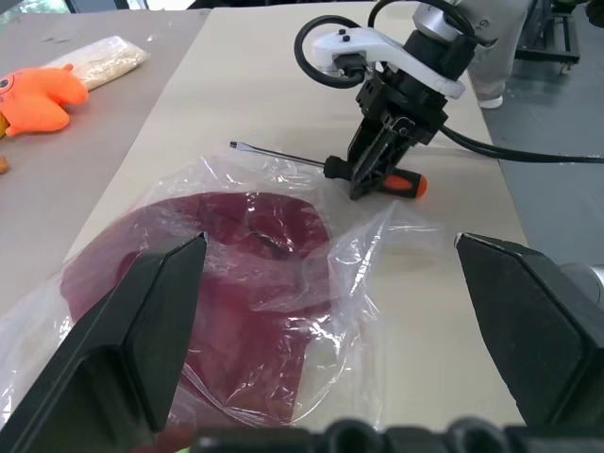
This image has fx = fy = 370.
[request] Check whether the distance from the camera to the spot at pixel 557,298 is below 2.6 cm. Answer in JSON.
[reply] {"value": false}
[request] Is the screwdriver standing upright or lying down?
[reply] Lying down
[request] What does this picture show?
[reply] A robot gripper is at a screwdriver on a cream table, with a clear plastic bag holding something dark red in front and an orange toy off to the left.
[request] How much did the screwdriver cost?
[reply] The photo can't show what the screwdriver cost.
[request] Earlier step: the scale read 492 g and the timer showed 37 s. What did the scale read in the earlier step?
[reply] 492 g
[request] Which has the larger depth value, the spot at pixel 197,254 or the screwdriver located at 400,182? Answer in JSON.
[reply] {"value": "screwdriver located at 400,182"}
